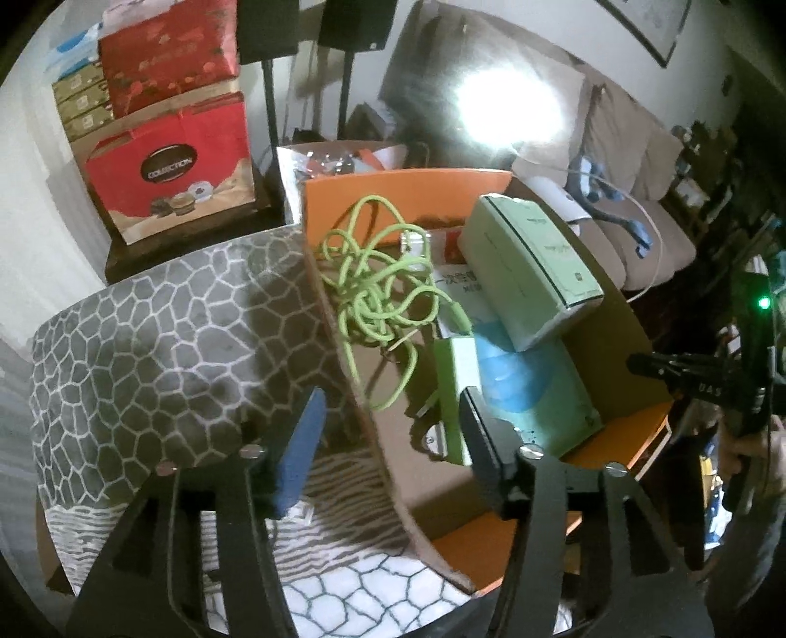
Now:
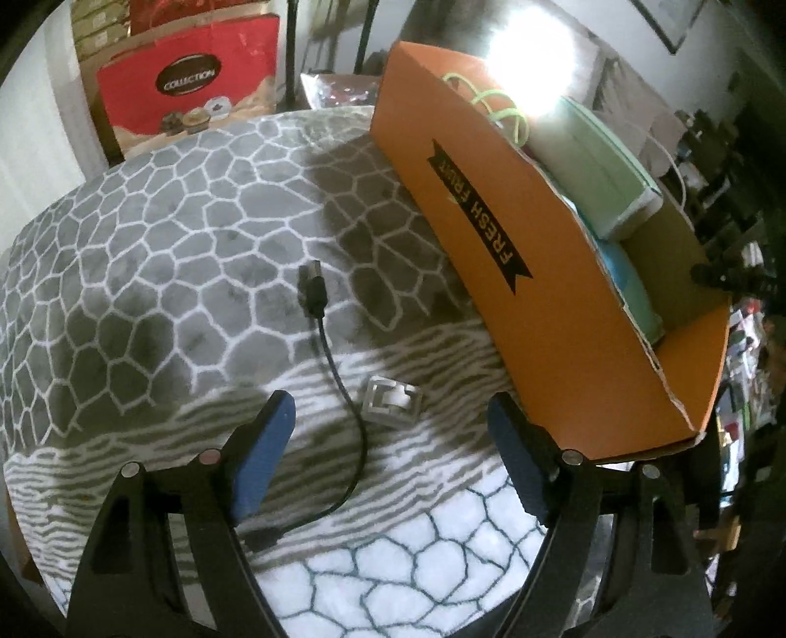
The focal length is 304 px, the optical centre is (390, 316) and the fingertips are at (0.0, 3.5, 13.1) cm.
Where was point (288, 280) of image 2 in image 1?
[229, 418]
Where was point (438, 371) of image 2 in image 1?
[329, 488]
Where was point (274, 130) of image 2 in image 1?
[224, 264]
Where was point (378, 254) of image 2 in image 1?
[293, 397]
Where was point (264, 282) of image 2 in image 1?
[214, 418]
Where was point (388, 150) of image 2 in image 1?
[313, 285]
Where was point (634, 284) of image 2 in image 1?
[560, 387]
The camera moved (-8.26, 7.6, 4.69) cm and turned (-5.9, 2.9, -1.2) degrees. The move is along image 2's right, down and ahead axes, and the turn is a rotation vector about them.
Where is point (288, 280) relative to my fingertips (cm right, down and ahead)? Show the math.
In image 1: (229, 418)
Lens distortion: too large to triangulate
Depth by eye ~ 16.1 cm
Right of the camera ~ -5.6 cm
Down from the camera ~ -2.0 cm
Offset = (right, down, depth) - fingertips = (-5.6, -2.0, 16.1) - (0.0, 3.5, 13.1) = (-5.6, -5.5, 3.0) cm
Between the fingers? no
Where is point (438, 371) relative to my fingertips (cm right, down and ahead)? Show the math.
In image 1: (329, 488)
Lens distortion: too large to triangulate
Depth by eye ~ 15.7 cm
Right of the camera = (x - centre x) * depth / focal length = (438 - 390) * 15.7 / 304 = 2.5 cm
Down from the camera = (y - centre y) * depth / focal length = (371 - 316) * 15.7 / 304 = 2.8 cm
Offset = (right, down, depth) - fingertips = (2.5, 2.8, 15.7) - (0.0, 3.5, 13.1) = (2.5, -0.7, 2.6) cm
Between the fingers? no
